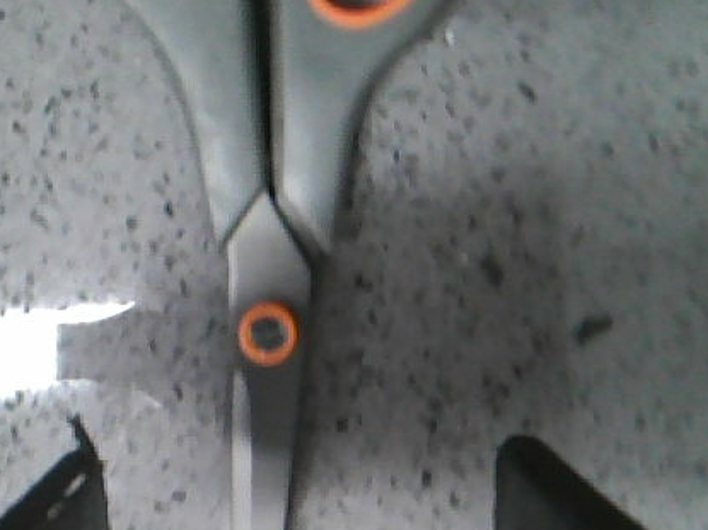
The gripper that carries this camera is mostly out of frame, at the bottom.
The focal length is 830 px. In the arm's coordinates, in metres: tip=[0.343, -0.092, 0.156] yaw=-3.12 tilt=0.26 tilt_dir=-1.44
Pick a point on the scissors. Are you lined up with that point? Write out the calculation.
Scissors: at (277, 118)
Going straight down, the gripper lands at: (308, 421)
Offset right in the picture ~ -0.004 m
Offset up in the picture ~ 0.057 m
Picture right, in the arm's axes = (cos(yaw), sin(yaw)) = (cos(-3.12), sin(-3.12)) = (-1.000, -0.022)
Picture up, in the arm's axes = (-sin(yaw), cos(yaw)) = (0.022, -1.000)
Move = offset right * picture right + offset up * picture up = -0.004 * (-1.000, -0.022) + 0.057 * (0.022, -1.000) = (0.005, -0.057) m
Target = tip + move = (0.343, -0.092) + (0.005, -0.057) = (0.348, -0.149) m
Distance to move = sqrt(0.005**2 + (-0.057)**2) = 0.057 m
Lined up (within 0.02 m)? 0.057 >= 0.02, so no
